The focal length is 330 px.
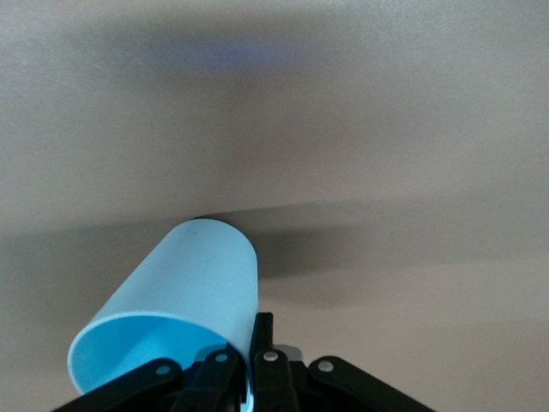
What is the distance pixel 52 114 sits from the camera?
16.5 centimetres

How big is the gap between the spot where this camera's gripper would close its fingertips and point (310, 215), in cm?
6.7

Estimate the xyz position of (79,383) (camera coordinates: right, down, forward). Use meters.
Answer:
(-0.085, 0.076, 0.142)

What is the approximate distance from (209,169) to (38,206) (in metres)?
0.107

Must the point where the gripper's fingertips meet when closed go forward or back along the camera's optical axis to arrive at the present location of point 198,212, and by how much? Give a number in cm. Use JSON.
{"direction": "forward", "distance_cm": 2.5}

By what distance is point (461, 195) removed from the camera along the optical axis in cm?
17.5

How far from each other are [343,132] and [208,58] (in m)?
0.072

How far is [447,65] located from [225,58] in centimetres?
9.9

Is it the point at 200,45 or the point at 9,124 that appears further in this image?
the point at 9,124

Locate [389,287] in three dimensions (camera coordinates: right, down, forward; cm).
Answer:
(7.1, 5.0, 20.8)

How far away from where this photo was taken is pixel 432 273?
20.1cm

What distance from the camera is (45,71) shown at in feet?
0.511

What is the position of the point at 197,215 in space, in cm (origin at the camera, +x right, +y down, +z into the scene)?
(-4.5, 0.5, 19.0)

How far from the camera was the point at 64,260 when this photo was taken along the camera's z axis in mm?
211

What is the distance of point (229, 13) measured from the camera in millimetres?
140

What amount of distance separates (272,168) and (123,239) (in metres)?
0.102

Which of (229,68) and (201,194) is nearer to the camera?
(229,68)

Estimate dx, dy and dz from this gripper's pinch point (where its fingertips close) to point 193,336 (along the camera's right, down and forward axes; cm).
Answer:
(-3.7, 1.5, 2.7)

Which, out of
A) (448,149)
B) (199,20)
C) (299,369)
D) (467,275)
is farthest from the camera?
(467,275)

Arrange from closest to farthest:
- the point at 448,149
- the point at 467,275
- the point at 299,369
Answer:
1. the point at 299,369
2. the point at 448,149
3. the point at 467,275

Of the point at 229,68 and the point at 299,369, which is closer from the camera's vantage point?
the point at 299,369

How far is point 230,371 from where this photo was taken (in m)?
0.110

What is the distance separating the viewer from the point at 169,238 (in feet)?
0.584

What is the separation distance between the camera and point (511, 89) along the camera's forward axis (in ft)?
0.488

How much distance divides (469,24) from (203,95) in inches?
4.71

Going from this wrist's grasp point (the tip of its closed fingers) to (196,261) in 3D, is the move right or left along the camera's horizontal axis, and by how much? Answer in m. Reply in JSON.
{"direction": "left", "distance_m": 0.026}

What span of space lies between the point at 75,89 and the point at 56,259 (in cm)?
11.3
